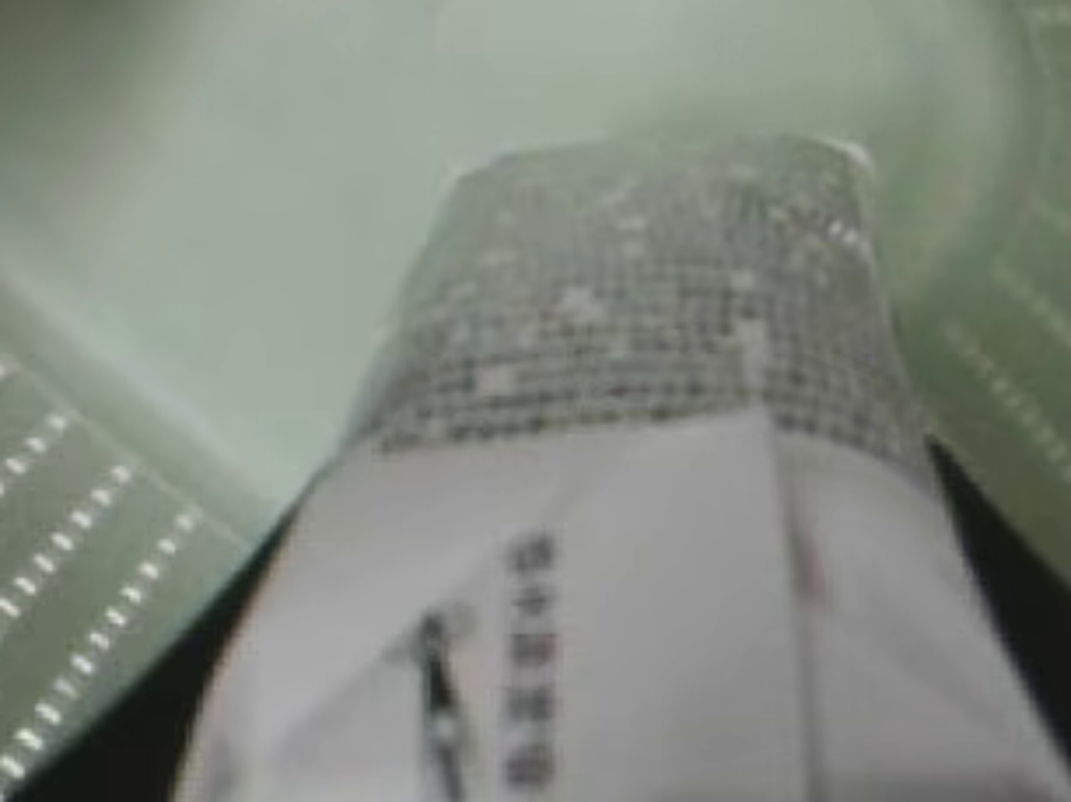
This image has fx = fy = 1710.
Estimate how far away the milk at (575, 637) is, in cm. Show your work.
True size ~ 3.5 cm
Edges: (236, 637), (999, 637)
Apparent size = 999 - 236 = 763 px
Distance = focal length * true size / apparent size = 1710 * 3.5 / 763 = 7.8 cm
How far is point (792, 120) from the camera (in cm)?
27.8
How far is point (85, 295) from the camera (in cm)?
28.7
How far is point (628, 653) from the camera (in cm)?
7.1
